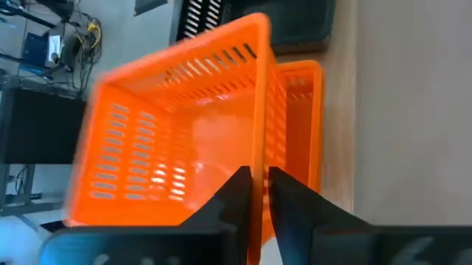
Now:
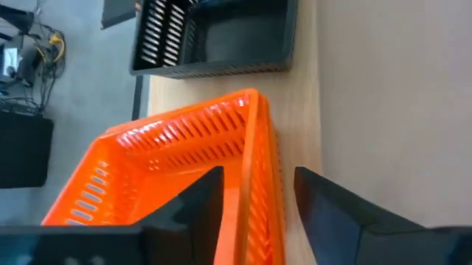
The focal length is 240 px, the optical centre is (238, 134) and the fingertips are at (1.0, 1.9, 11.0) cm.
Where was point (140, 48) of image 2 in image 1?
[183, 24]
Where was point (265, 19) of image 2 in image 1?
[302, 1]
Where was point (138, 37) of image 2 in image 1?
[181, 14]
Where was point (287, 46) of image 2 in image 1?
[326, 27]
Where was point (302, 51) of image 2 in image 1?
[339, 35]
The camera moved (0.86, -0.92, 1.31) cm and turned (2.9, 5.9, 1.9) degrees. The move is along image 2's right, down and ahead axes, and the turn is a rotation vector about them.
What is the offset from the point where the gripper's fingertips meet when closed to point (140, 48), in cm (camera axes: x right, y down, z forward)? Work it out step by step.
Same point in image 1: (183, 24)
Lens distortion: small
Without the rotation = (183, 24) rotated by (-2.9, -5.9, -1.9) degrees = (154, 38)
Parallax in x = 154 - 140 = 14 px
Pixels from centre = 154 - 238 = -84 px
Depth = (focal length * move right - pixels from centre * move ahead) / parallax = (240 * 0.86 - (-84) * 1.31) / 14 = (206.4 - (-110.04)) / 14 = 316.44 / 14 = 22.6 cm
Right of the camera: about -9.3 cm
Down from the camera: about -8.3 cm
From the fingertips = (right, down, depth) - fingertips = (-9.3, -8.3, 22.6) - (1.0, 1.9, 11.0) = (-10.3, -10.2, 11.6) cm
Between the fingers? no
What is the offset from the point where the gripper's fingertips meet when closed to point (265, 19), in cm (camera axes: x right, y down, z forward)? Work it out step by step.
Same point in image 1: (302, 1)
Lens distortion: small
Without the rotation = (302, 1) rotated by (-2.9, -5.9, -1.9) degrees = (271, 17)
Parallax in x = 271 - 265 = 6 px, too small to triangulate
Depth: about 25.1 cm
Right of the camera: about 2.9 cm
Down from the camera: about -12.2 cm
From the fingertips = (right, down, depth) - fingertips = (2.9, -12.2, 25.1) - (1.0, 1.9, 11.0) = (1.9, -14.1, 14.1) cm
Between the fingers? no
